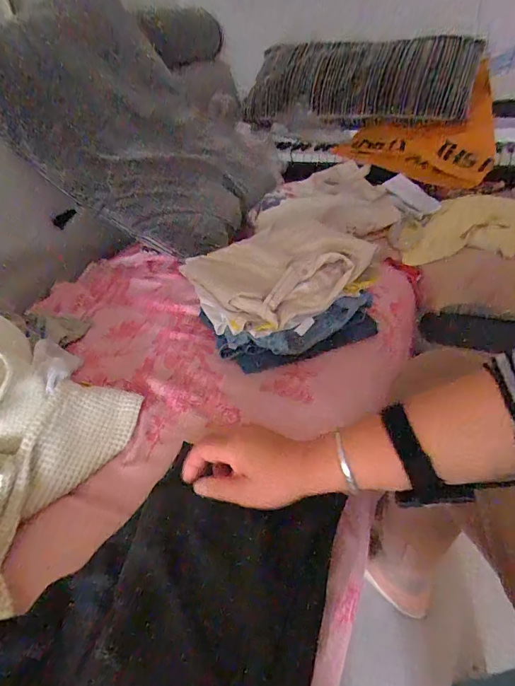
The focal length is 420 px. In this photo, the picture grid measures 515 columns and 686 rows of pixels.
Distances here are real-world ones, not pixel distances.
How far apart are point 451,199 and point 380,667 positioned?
94.7 cm

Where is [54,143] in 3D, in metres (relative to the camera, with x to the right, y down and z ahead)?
(-0.385, -0.380, 0.790)

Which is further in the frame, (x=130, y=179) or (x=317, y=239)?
(x=130, y=179)

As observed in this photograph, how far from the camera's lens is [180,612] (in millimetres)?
381

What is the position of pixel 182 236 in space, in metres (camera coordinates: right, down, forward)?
(-0.162, -0.229, 0.895)

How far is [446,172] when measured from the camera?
1.00 m

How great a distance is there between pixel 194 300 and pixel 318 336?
26.6 centimetres

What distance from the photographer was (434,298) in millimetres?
892

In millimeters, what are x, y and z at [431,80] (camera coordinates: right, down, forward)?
(461, -697, 1103)

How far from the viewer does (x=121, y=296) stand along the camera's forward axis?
83.8 centimetres

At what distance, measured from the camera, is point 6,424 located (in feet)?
1.60

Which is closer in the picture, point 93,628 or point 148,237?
point 93,628

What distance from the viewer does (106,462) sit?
1.730 feet

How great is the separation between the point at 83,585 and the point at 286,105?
3.827 ft

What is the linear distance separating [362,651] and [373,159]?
1053mm

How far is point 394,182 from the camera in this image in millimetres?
988

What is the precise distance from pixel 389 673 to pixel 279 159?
1.12 m

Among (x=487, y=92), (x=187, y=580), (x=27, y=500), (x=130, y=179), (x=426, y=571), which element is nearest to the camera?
(x=187, y=580)

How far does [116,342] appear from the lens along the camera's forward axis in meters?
0.75

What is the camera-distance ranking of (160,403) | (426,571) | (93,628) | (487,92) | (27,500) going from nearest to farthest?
(93,628), (27,500), (160,403), (426,571), (487,92)

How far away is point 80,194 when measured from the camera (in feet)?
2.81

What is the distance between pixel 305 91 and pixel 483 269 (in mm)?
642

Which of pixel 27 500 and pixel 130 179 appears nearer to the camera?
pixel 27 500
